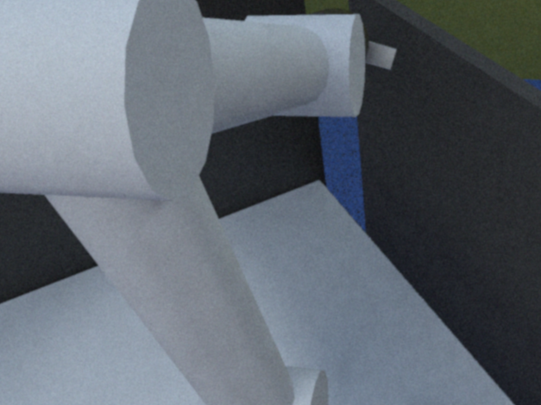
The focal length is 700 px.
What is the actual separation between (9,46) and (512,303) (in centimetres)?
70.3

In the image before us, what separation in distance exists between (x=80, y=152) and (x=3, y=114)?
2.6cm

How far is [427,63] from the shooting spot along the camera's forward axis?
78.4cm

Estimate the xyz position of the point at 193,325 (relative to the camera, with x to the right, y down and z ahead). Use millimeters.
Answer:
(-37, 60, 344)

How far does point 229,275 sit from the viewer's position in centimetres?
34.4

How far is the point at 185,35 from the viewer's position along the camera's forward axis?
0.813 feet

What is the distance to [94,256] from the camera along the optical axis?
30.3 cm

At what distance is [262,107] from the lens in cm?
38.2

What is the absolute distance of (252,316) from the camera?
1.257 ft

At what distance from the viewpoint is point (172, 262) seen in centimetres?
30.1

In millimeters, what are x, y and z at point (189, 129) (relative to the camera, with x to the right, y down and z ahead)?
(-29, -26, 255)

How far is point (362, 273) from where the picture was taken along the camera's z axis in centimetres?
89.1

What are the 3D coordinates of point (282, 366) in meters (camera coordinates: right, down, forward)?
(0.008, 0.107, 0.459)

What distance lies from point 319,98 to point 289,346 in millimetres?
399

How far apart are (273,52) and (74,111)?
0.606 feet

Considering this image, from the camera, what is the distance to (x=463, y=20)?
258.2 centimetres

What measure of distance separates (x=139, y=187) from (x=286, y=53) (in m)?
0.198
